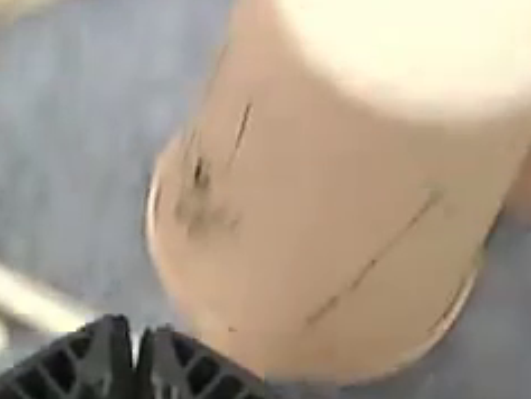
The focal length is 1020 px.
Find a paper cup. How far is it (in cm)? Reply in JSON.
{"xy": [408, 25], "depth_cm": 15.1}
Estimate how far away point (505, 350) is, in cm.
22.1
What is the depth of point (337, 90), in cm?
14.6
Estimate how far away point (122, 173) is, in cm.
23.3
